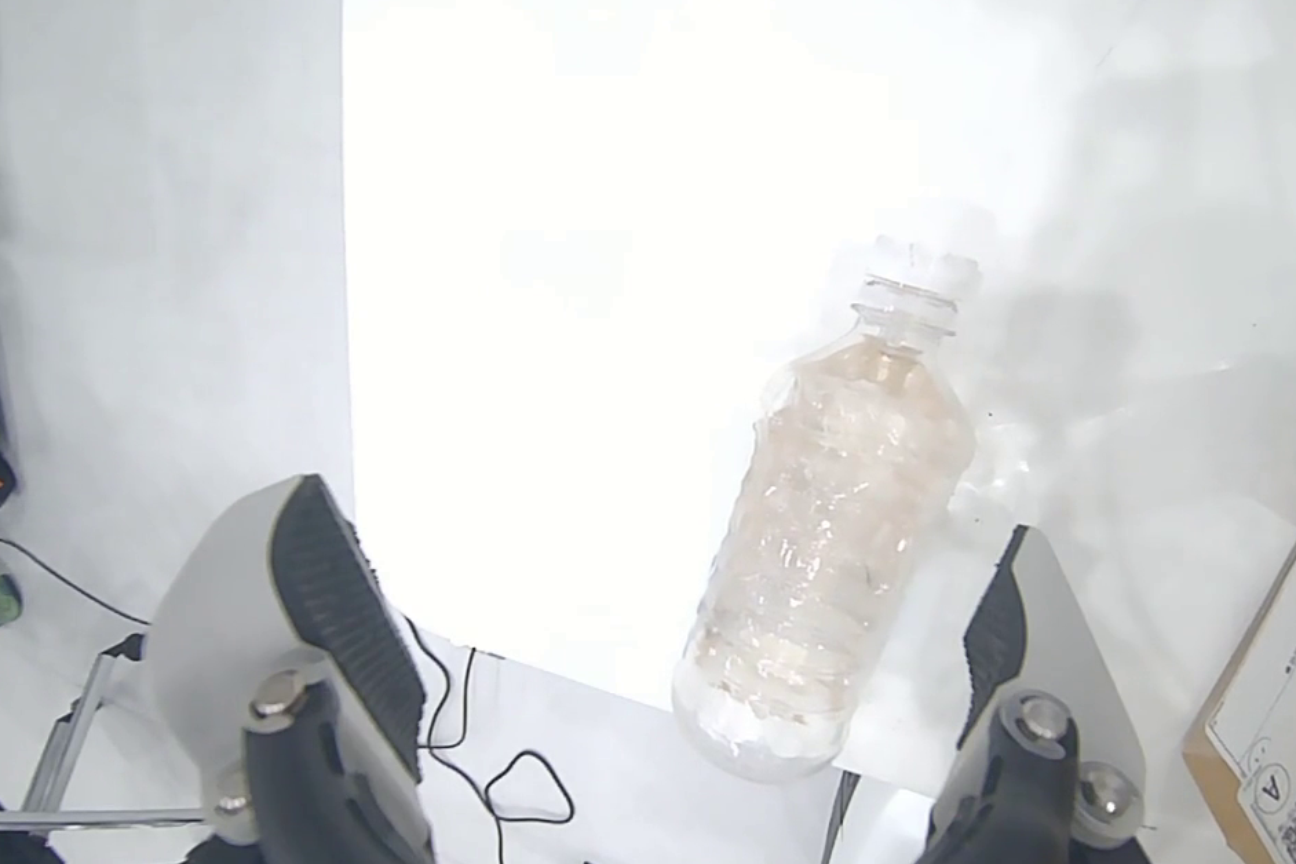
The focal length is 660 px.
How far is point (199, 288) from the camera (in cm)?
110.1
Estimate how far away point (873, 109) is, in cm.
20.6
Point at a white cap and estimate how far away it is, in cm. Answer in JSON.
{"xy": [909, 265], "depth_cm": 21.8}
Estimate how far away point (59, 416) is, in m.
1.329
